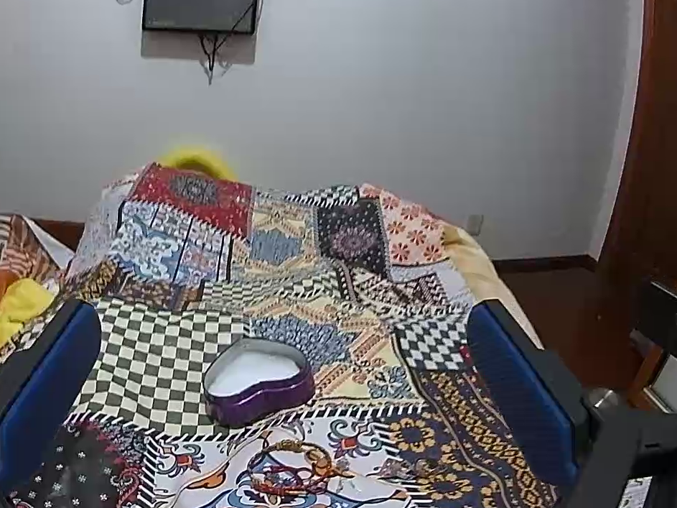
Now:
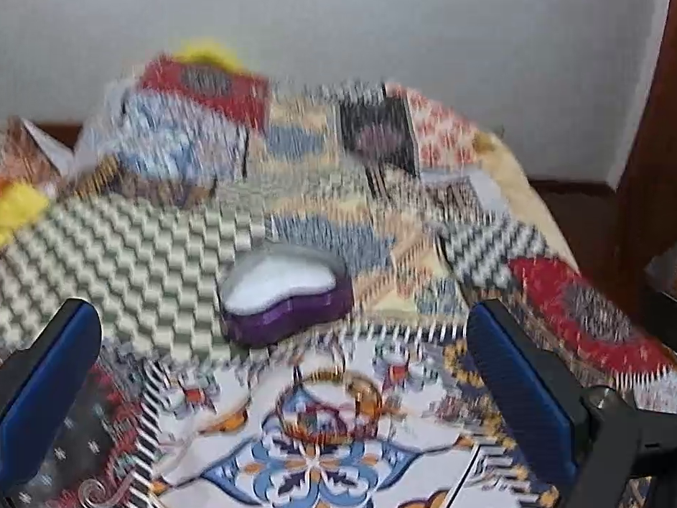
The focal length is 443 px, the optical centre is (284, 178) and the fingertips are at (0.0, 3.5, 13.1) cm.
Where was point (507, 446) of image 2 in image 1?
[435, 498]
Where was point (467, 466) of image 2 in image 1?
out of view
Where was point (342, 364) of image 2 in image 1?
[302, 437]
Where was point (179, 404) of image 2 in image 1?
[171, 466]
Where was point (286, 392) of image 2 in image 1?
[256, 457]
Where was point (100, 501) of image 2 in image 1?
out of view
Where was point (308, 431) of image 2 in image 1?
[272, 485]
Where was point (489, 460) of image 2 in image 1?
out of view
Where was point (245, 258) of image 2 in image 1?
[226, 352]
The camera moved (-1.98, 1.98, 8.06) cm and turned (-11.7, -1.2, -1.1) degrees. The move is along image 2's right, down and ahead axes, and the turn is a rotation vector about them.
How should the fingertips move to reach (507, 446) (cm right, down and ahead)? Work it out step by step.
In image 1: (435, 498)
Lens distortion: too large to triangulate
Depth by eye ≈ 19.5 cm
Right of the camera ≈ 12.8 cm
Down from the camera ≈ 15.3 cm
From the fingertips = (right, down, depth) - fingertips = (12.8, 15.3, 19.5) - (0.0, 3.5, 13.1) = (12.8, 11.8, 6.4) cm
Between the fingers? no
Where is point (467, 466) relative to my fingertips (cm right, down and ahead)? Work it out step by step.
In image 1: out of view, so can't triangulate
Depth by eye ≈ 18.7 cm
Right of the camera ≈ 9.9 cm
Down from the camera ≈ 15.6 cm
From the fingertips = (right, down, depth) - fingertips = (9.9, 15.6, 18.7) - (0.0, 3.5, 13.1) = (9.9, 12.1, 5.6) cm
Between the fingers? no
